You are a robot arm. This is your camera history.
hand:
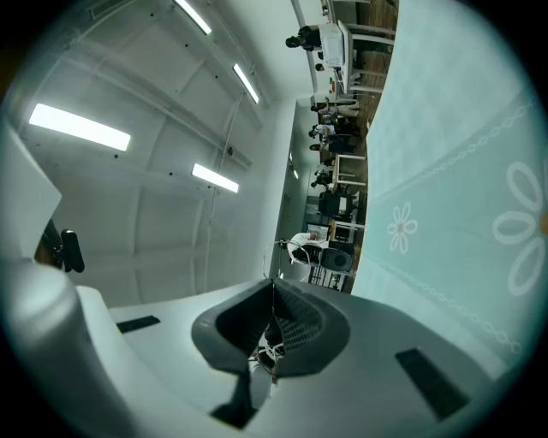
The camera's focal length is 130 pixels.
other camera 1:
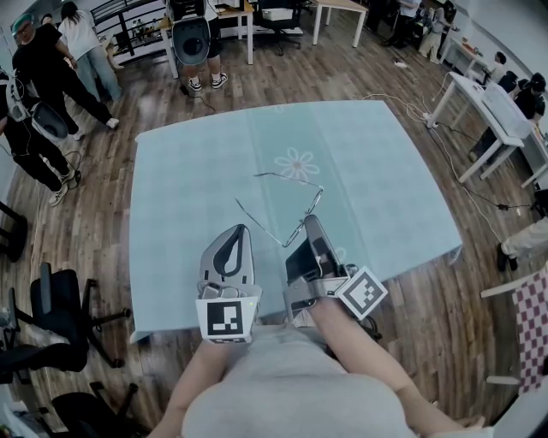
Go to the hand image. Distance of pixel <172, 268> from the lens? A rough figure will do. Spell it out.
two hundred twenty-seven centimetres

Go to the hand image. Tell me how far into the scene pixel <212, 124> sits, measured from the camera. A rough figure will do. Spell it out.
two hundred fifty-one centimetres

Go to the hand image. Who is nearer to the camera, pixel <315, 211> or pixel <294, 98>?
pixel <294, 98>

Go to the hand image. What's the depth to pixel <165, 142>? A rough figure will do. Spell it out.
one hundred seventy-six centimetres

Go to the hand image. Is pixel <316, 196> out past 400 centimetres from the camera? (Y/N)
Y

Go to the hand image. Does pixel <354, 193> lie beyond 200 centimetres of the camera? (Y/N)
Y

